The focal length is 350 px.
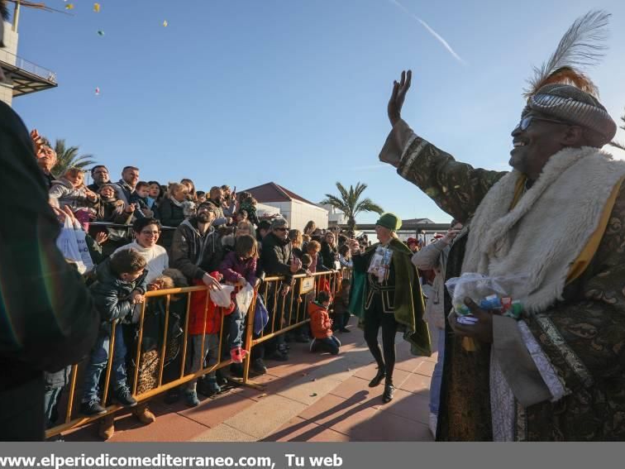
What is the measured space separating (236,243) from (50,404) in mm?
2431

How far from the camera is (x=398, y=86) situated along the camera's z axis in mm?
1757

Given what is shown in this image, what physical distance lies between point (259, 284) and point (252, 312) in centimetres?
39

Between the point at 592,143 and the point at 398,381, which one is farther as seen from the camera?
the point at 398,381

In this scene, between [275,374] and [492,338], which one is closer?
[492,338]

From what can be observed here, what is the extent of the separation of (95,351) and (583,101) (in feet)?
11.7

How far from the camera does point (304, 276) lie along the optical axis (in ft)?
20.0

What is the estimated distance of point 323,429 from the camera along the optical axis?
3.27 metres

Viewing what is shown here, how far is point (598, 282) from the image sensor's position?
3.72 feet

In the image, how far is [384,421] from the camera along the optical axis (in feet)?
11.5

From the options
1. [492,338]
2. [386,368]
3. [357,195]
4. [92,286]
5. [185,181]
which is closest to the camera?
[492,338]

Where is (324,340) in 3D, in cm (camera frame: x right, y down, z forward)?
(19, 171, 559)

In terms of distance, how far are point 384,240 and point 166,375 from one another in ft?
9.88

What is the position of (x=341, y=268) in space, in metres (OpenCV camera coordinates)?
(0.72, 0.83, 8.42)

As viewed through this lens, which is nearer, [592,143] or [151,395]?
[592,143]

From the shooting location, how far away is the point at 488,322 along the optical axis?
4.00ft

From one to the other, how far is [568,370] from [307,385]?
3.57 m

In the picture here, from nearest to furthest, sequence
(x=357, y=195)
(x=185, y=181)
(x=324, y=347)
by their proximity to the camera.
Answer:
(x=324, y=347) → (x=185, y=181) → (x=357, y=195)

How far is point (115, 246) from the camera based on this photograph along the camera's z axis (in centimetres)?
475

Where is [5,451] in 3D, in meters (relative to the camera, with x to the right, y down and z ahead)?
(-0.79, 0.56, 0.90)

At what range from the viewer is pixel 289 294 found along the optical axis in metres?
5.86

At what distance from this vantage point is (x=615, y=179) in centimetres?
120

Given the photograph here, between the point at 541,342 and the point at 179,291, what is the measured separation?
126 inches
